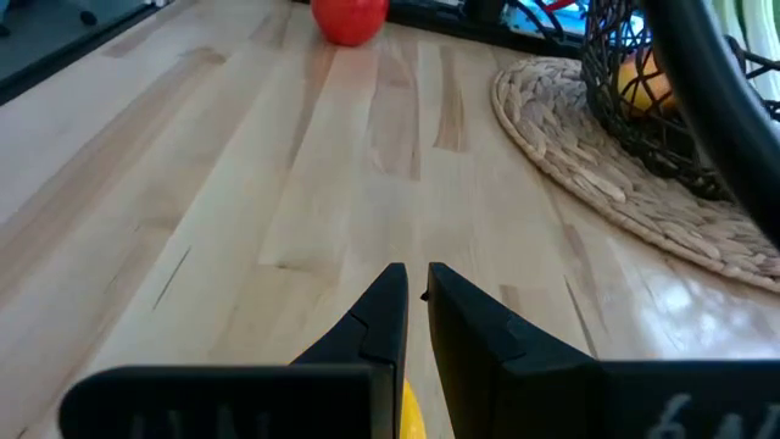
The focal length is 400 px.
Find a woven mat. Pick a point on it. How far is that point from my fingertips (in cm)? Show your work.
Where the fingertips would meet: pixel (429, 291), depth ≈ 10.9 cm
Woven mat: pixel (599, 159), depth ≈ 32.9 cm
Ahead = object depth - fingertip depth = 32.9 - 10.9 = 22.0 cm
Right of the fingertips ≈ 16.1 cm
Down from the fingertips ≈ -7.1 cm
Straight-line distance = sqrt(ahead^2 + right^2 + down^2) = sqrt(22.0^2 + 16.1^2 + (-7.1)^2) = 28.2 cm
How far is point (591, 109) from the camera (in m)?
0.365
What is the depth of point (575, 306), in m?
0.218
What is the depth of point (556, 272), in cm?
23.4
